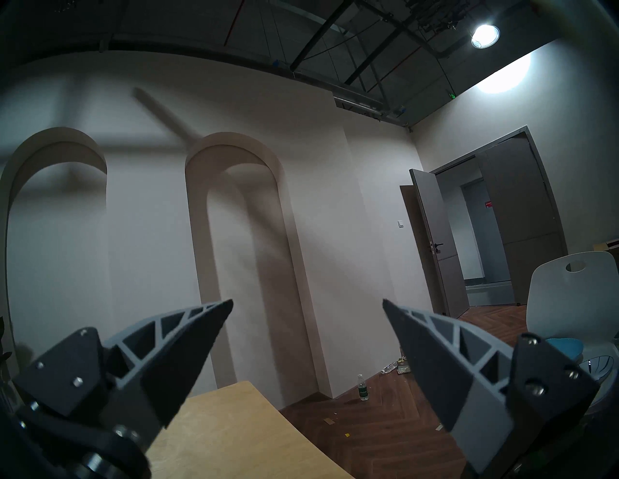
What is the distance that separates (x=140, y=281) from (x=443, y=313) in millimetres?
3310

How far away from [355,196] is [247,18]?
3237 mm

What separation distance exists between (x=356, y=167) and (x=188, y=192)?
6.263 feet

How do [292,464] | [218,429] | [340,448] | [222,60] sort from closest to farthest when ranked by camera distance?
[292,464]
[218,429]
[340,448]
[222,60]

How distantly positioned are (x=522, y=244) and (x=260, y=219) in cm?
311.1

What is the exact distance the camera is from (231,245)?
5.859 ft

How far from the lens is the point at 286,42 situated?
3566 millimetres

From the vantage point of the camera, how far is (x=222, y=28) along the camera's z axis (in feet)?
9.589

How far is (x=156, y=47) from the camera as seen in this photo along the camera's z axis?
5.422 ft

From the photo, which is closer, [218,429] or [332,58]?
[218,429]

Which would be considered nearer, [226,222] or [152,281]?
[152,281]

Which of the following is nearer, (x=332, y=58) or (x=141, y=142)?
(x=141, y=142)

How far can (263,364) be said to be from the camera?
168.6cm

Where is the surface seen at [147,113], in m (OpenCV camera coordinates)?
(-1.131, -0.899, 1.495)

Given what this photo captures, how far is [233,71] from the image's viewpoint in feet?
6.471

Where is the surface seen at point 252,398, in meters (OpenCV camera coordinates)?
(-0.108, 0.321, 0.442)

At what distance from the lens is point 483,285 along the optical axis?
420.3 cm

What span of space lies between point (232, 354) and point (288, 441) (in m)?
1.492

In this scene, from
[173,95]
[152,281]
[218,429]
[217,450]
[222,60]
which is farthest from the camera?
[222,60]

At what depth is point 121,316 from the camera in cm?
117.0

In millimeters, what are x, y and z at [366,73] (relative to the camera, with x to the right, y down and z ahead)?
(1035, -2848, 3736)

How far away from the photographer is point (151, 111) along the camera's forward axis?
4.959ft

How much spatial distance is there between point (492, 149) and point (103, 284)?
4226 mm
